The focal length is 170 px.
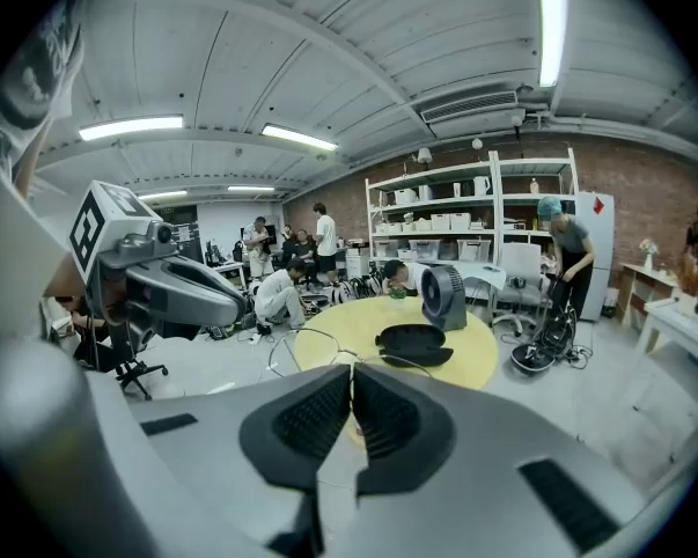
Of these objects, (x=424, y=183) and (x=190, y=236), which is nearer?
(x=424, y=183)

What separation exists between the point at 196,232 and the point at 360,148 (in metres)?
5.03

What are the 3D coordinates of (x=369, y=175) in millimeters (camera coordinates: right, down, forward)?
(437, -2190, 3356)

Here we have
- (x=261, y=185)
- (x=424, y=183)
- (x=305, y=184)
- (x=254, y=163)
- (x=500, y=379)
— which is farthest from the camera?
(x=305, y=184)

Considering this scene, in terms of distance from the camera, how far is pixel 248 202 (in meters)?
4.97

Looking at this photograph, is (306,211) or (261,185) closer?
(261,185)

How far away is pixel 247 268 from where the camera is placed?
324.4 cm

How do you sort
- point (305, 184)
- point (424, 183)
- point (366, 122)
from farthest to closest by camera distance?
point (305, 184)
point (424, 183)
point (366, 122)

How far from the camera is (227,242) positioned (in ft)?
15.73

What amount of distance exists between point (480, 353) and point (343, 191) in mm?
4278

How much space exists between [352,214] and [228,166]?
9.766 feet

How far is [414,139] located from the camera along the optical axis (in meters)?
2.51

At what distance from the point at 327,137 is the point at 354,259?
2.37m

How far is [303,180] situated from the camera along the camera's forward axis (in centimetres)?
458.8

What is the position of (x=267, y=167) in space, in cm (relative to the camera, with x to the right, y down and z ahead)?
(-186.7, -256.2, 340.6)

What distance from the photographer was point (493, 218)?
6.724ft

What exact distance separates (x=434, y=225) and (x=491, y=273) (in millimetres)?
1175

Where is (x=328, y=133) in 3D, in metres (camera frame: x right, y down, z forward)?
(-0.360, -2.471, 2.454)

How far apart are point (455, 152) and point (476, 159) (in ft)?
1.19

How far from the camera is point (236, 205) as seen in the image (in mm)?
4781

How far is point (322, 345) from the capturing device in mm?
469

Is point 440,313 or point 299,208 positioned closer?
point 440,313

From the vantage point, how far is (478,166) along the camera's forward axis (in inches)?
63.37
